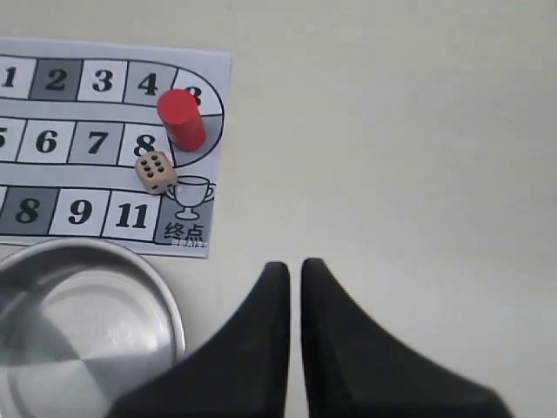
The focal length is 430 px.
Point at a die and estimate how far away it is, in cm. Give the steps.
Location: (155, 171)
Endpoints: (145, 153), (166, 190)
Span in pixels = √((166 − 145)² + (190 − 153)²) = 43 px
Physical span ≈ 3.8 cm
Distance = focal length × physical span / span in pixels = 430 × 3.8 / 43 = 38.0 cm
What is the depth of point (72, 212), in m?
0.39
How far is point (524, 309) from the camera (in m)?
0.37
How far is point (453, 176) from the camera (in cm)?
41.2
